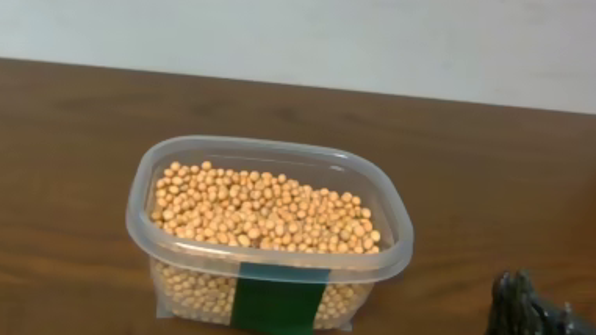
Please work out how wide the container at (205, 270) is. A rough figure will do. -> 15 centimeters
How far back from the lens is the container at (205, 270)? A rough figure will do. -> 26 centimeters
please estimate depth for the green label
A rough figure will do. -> 28 centimeters
